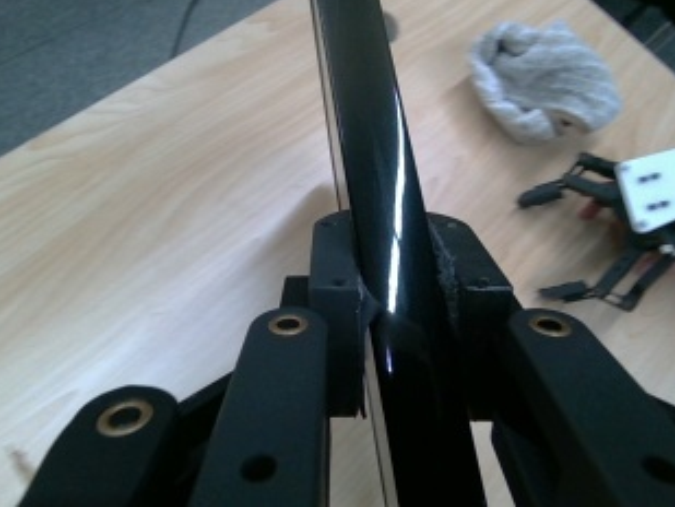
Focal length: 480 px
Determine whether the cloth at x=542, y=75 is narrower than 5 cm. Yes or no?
no
